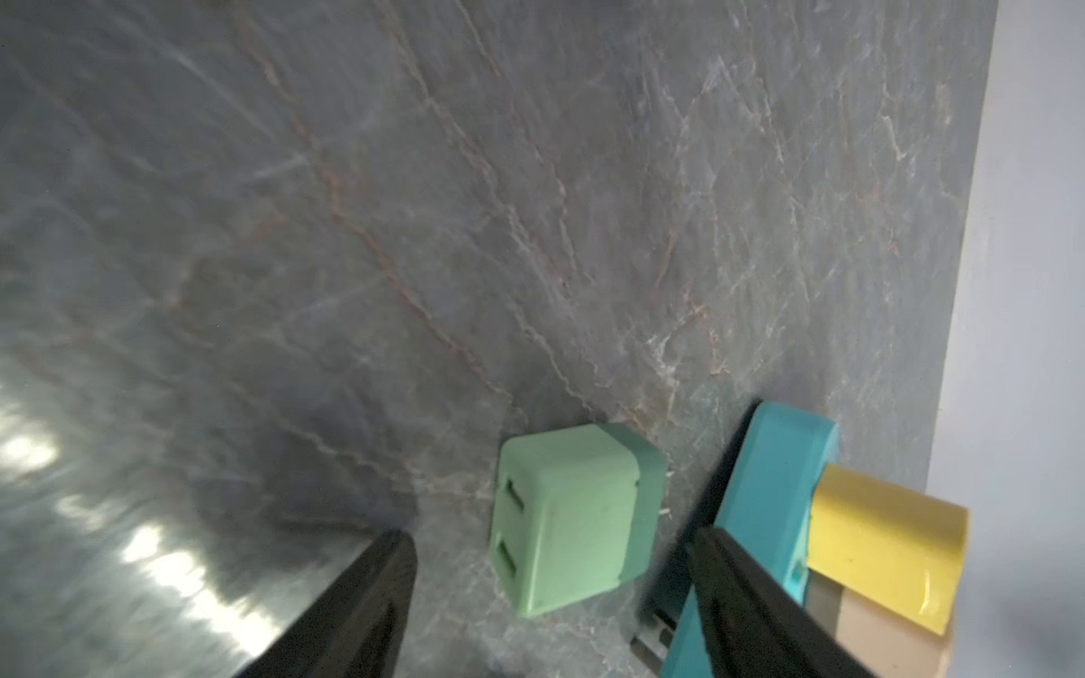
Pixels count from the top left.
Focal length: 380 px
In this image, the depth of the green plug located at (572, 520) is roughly 9.9 cm.
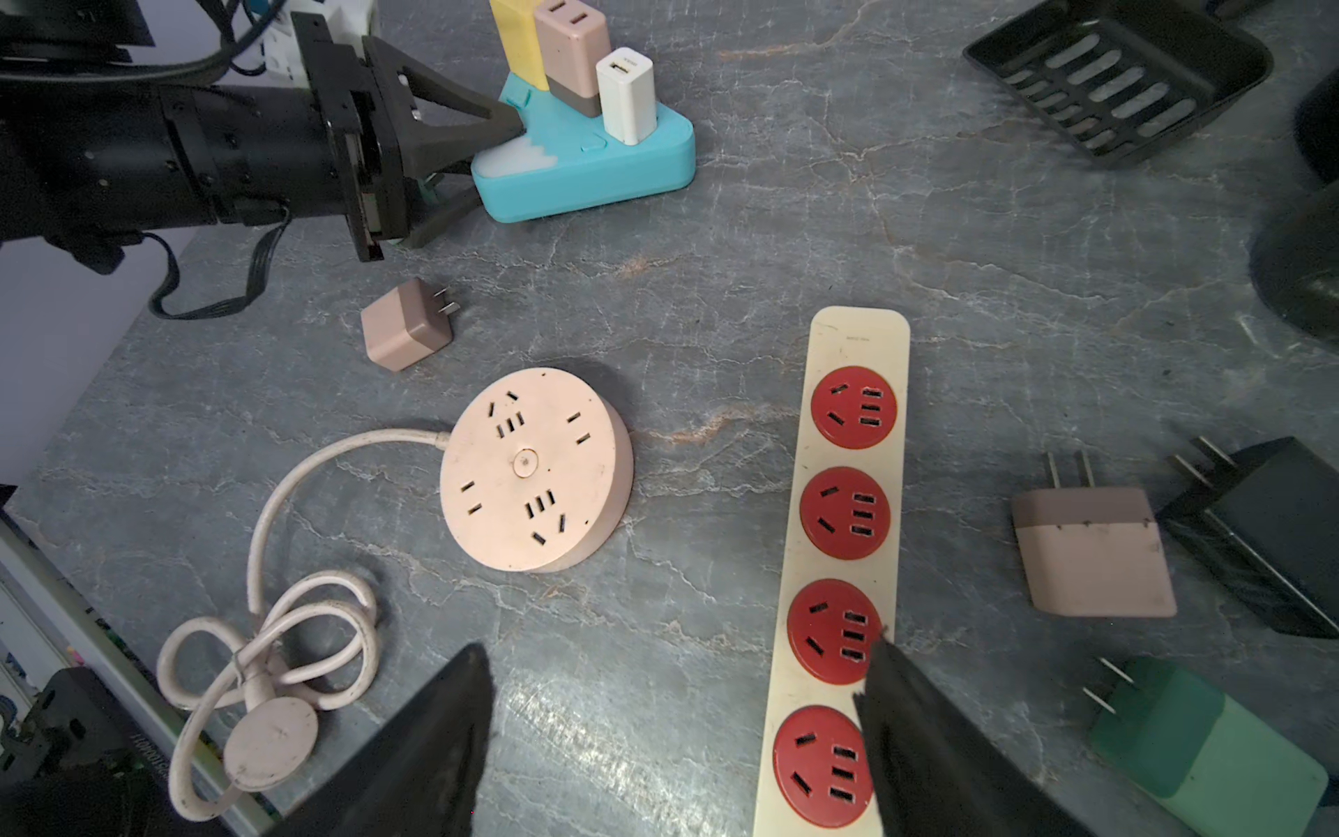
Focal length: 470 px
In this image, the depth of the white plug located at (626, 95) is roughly 25.1 cm.
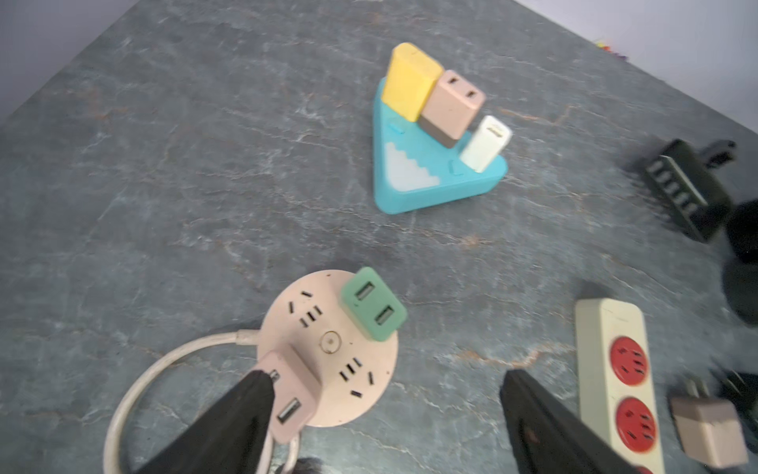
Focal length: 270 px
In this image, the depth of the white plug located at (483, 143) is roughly 22.4 cm.
